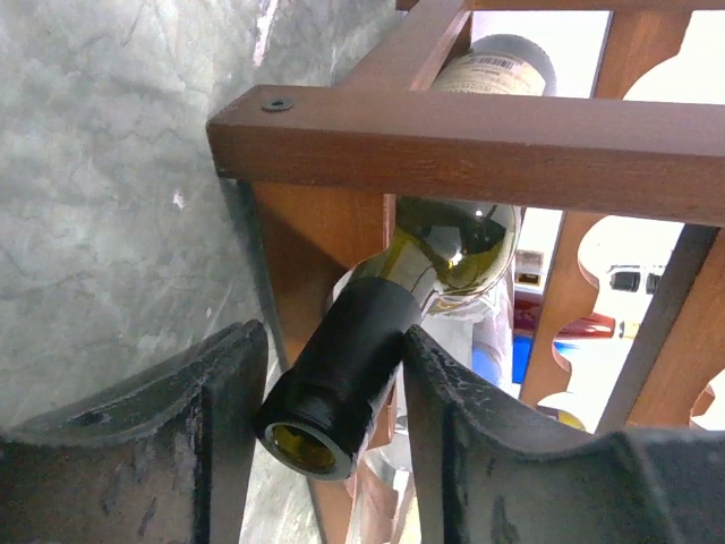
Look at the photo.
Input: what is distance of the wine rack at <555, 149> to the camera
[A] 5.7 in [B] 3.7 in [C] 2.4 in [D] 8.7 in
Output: [B]
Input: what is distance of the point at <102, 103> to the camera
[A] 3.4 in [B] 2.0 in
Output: [A]
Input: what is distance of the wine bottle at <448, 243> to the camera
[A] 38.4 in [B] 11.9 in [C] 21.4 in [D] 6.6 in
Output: [D]
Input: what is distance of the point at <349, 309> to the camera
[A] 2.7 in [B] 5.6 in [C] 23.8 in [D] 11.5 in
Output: [B]
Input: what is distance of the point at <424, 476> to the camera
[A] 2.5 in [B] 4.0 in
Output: [B]
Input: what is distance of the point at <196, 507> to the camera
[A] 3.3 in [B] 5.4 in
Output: [A]
